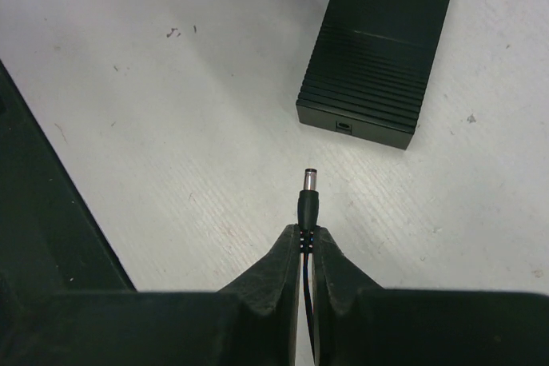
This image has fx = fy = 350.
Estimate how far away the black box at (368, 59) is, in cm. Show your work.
Physical span ≈ 6.3 cm
Opposite edges: (315, 45), (428, 75)
Span in the image = √((428 − 315)² + (75 − 45)²) = 117 px
Depth = focal length × physical span ÷ span in the image = 350 × 6.3 ÷ 117 = 18.8 cm
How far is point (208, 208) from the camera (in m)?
0.210
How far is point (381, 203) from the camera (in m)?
0.201
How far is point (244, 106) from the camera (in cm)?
21.8
